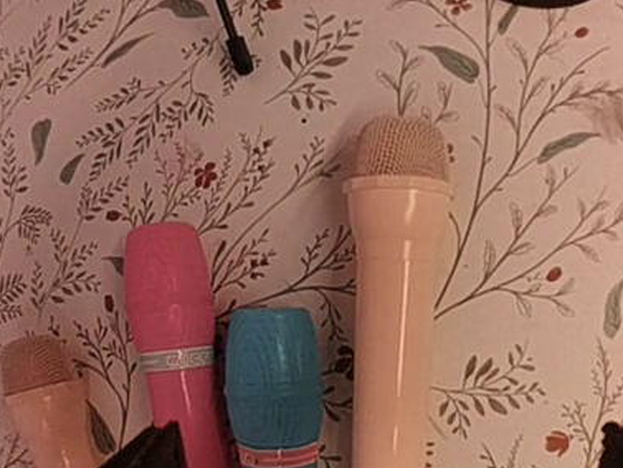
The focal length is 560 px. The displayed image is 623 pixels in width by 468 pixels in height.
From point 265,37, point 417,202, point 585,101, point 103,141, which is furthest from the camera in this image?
point 103,141

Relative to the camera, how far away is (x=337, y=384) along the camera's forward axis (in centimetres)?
26.8

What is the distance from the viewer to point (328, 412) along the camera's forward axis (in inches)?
10.50

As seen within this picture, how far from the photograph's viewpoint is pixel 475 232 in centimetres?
26.0

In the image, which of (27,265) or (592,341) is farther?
(27,265)

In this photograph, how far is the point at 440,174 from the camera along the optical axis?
0.751 feet

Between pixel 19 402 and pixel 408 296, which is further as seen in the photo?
pixel 19 402

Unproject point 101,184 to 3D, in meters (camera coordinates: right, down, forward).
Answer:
(-0.127, -0.028, 0.324)

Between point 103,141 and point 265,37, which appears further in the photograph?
point 103,141

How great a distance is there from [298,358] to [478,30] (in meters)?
0.19

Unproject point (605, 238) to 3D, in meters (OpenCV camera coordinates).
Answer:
(0.138, 0.005, 0.241)

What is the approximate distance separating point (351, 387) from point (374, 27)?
0.620 ft

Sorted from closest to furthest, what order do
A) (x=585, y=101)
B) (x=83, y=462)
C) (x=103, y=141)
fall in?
(x=585, y=101) → (x=83, y=462) → (x=103, y=141)

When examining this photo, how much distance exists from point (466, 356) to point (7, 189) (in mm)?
307

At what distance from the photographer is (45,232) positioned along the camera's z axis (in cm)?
33.2

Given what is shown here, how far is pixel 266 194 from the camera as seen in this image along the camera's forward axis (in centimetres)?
29.3

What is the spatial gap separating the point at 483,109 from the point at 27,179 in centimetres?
28.8

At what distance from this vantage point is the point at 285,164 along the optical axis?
0.29 metres

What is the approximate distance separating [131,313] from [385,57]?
0.601 feet

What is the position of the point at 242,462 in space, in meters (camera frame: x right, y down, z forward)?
(-0.033, 0.103, 0.241)

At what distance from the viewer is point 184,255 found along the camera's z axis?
0.861ft

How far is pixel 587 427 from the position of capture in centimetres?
23.1

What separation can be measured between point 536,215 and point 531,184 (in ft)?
0.05
